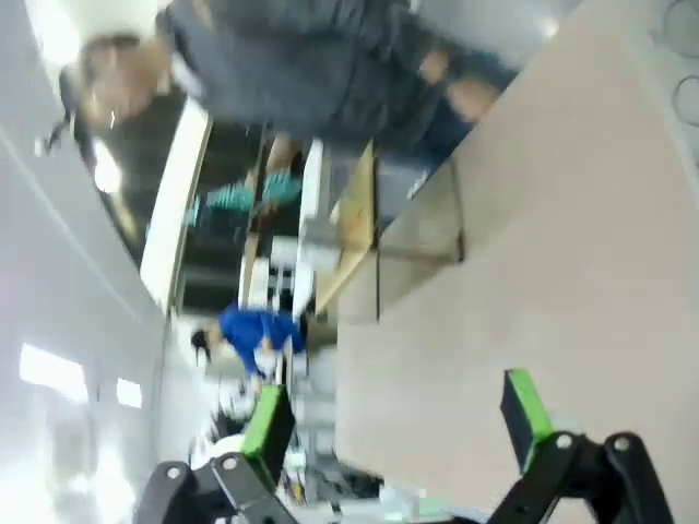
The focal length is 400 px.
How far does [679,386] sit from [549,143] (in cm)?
33.8

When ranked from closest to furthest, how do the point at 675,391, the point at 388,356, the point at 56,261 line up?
the point at 675,391 → the point at 388,356 → the point at 56,261

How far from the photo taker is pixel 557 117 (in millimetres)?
432

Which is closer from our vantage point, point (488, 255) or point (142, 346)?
point (488, 255)

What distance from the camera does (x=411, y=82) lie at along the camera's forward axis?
665 mm

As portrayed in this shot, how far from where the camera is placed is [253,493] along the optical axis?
3.12 inches

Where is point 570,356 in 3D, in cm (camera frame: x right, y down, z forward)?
(24.9, 9.0, 38.1)

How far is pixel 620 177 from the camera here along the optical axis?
1.088ft

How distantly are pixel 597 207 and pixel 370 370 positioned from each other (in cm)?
75.4

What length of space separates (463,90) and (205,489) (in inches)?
29.44

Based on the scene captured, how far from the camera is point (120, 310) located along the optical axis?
339.2cm

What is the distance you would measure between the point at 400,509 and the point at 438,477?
1.346 ft

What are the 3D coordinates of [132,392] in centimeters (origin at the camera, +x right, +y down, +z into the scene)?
(-225.9, 127.0, 375.6)

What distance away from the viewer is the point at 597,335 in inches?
13.66

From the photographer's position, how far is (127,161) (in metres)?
5.134

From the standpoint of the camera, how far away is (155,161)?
5258 mm

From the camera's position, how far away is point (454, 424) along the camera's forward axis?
0.589 meters

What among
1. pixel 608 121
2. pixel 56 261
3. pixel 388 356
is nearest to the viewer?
pixel 608 121

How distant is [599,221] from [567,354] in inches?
5.87

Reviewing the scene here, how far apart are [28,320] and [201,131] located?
4.427 meters

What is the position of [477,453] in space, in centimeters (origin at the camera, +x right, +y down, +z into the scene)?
(19.4, 25.8, 51.3)

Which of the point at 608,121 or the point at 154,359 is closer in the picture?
the point at 608,121

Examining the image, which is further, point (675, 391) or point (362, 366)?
point (362, 366)
